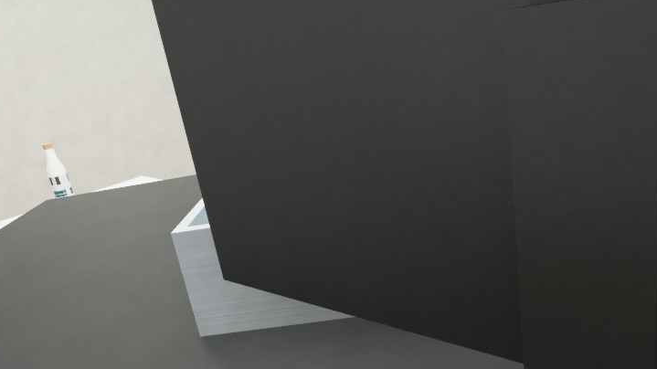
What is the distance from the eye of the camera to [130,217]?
1.020 meters

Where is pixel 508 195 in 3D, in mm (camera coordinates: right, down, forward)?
(89, 5, 253)

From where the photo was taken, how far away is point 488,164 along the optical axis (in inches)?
10.02

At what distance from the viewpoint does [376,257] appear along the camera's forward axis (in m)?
0.324

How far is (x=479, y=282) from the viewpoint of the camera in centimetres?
28.0

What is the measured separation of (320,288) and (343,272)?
30 millimetres

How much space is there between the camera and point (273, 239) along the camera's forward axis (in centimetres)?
38.6

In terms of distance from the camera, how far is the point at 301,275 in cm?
37.9

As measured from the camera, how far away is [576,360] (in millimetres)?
229

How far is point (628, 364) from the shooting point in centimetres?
21.4

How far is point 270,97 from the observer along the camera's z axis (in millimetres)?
338

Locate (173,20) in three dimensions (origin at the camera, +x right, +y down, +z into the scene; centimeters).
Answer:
(-11.2, -11.8, 37.6)

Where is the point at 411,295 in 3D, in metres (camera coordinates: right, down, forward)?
(0.052, 0.069, 0.315)
